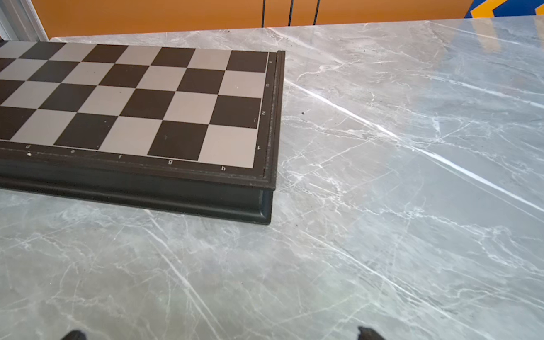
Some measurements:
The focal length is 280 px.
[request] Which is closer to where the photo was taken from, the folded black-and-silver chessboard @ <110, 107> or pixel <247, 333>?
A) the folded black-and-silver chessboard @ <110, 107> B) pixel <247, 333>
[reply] B)
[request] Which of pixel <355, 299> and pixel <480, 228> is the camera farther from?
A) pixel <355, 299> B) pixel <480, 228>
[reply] B)
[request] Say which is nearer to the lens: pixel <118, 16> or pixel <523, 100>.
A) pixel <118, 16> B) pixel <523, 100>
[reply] B)
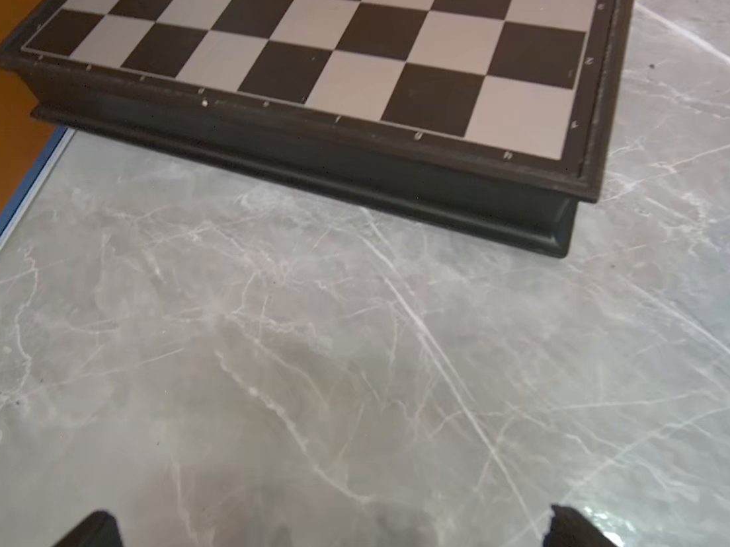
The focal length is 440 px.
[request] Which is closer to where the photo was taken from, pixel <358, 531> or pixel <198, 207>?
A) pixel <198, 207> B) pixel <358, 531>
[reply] B)
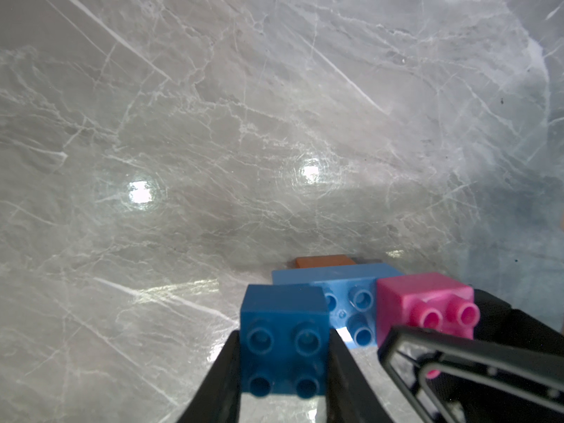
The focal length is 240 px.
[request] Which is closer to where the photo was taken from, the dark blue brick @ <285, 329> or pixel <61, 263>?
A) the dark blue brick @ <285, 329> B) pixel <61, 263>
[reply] A)
